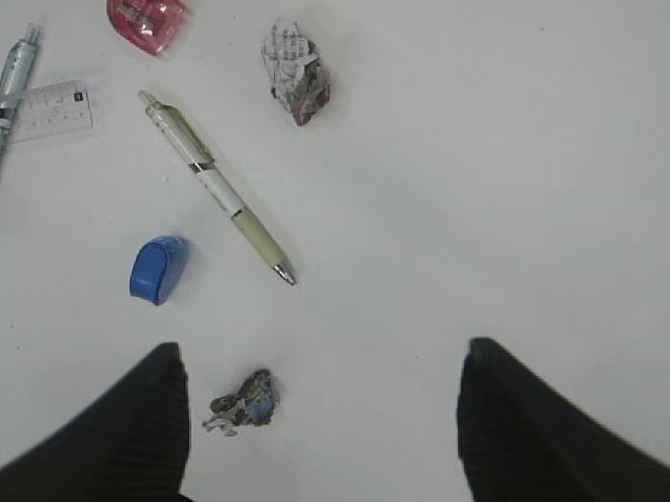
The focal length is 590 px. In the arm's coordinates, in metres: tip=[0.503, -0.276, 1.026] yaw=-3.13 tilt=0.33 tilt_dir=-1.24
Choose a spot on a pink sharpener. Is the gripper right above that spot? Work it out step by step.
Pink sharpener: pixel (144, 12)
Where the gripper would land: (354, 232)
Error right in the picture ≈ -0.125 m
Error up in the picture ≈ 0.129 m
Picture right, in the arm's axes = (cos(yaw), sin(yaw)) = (cos(-3.13), sin(-3.13)) = (-1.000, -0.012)
Picture up, in the arm's axes = (-sin(yaw), cos(yaw)) = (0.012, -1.000)
Move = error right × picture right + error up × picture up = -0.125 × (-1.000, -0.012) + 0.129 × (0.012, -1.000) = (0.127, -0.128) m
Goal = tip + move = (0.503, -0.276) + (0.127, -0.128) = (0.630, -0.404) m
Distance to move = √(0.127² + (-0.128)²) = 0.180 m
Lined up (within 0.02 m)? 0.180 ≥ 0.02, so no
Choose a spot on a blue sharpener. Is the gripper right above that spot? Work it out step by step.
Blue sharpener: pixel (160, 261)
Where the gripper would land: (354, 232)
Error right in the picture ≈ -0.108 m
Error up in the picture ≈ -0.014 m
Picture right, in the arm's axes = (cos(yaw), sin(yaw)) = (cos(-3.13), sin(-3.13)) = (-1.000, -0.012)
Picture up, in the arm's axes = (-sin(yaw), cos(yaw)) = (0.012, -1.000)
Move = error right × picture right + error up × picture up = -0.108 × (-1.000, -0.012) + (-0.014) × (0.012, -1.000) = (0.108, 0.015) m
Goal = tip + move = (0.503, -0.276) + (0.108, 0.015) = (0.611, -0.261) m
Distance to move = √(0.108² + 0.015²) = 0.109 m
Lined up (within 0.02 m)? 0.109 ≥ 0.02, so no
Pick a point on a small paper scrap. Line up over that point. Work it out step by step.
Small paper scrap: pixel (301, 86)
Where the gripper would land: (354, 232)
Error right in the picture ≈ -0.030 m
Error up in the picture ≈ 0.083 m
Picture right, in the arm's axes = (cos(yaw), sin(yaw)) = (cos(-3.13), sin(-3.13)) = (-1.000, -0.012)
Picture up, in the arm's axes = (-sin(yaw), cos(yaw)) = (0.012, -1.000)
Move = error right × picture right + error up × picture up = -0.030 × (-1.000, -0.012) + 0.083 × (0.012, -1.000) = (0.031, -0.083) m
Goal = tip + move = (0.503, -0.276) + (0.031, -0.083) = (0.534, -0.359) m
Distance to move = √(0.031² + (-0.083)²) = 0.089 m
Lined up before moving (within 0.02 m)? 0.089 ≥ 0.02, so no
